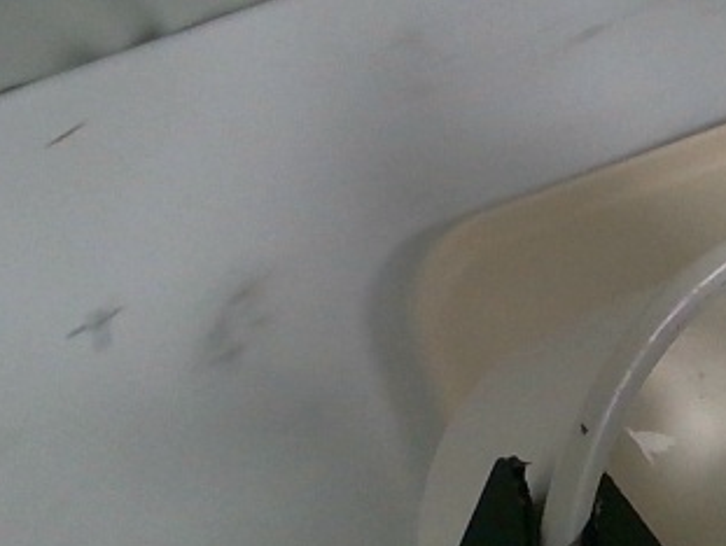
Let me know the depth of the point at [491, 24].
Close to 0.343 meters.
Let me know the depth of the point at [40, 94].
Close to 0.359 meters.
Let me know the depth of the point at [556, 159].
Close to 0.311 meters.
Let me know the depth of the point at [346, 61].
Close to 0.345 meters.
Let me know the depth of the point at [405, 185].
Close to 0.317 meters.
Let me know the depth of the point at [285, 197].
Close to 0.323 meters.
